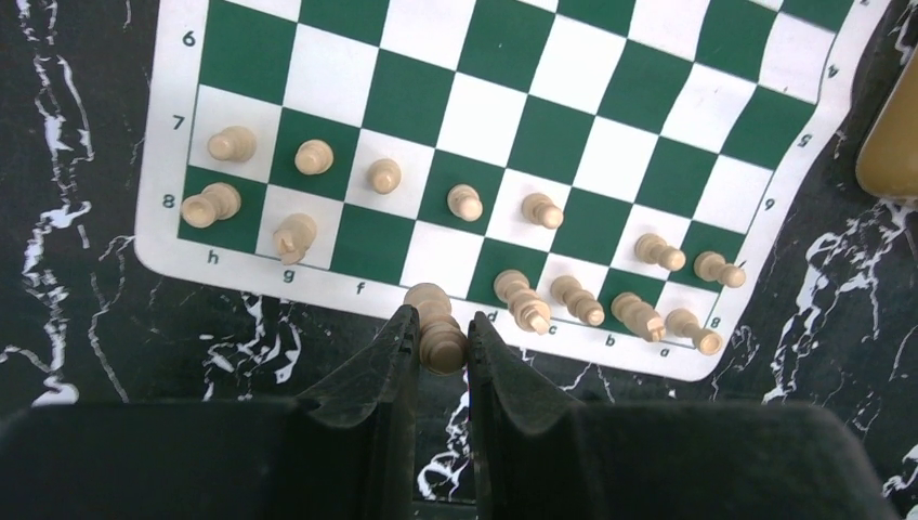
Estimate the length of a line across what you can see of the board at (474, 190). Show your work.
Actual size ≈ 34.4 cm
Edges: (140, 190), (796, 190)
Apparent size = 796 − 140 = 656 px
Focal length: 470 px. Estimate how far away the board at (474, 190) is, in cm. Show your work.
Distance from the camera = focal length × actual size ÷ apparent size = 470 × 34.4 ÷ 656 = 24.6 cm
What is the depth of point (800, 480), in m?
0.03
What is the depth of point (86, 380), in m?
0.24
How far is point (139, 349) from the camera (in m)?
0.24
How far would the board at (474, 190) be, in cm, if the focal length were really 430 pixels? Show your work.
Distance from the camera = focal length × actual size ÷ apparent size = 430 × 34.4 ÷ 656 = 22.5 cm
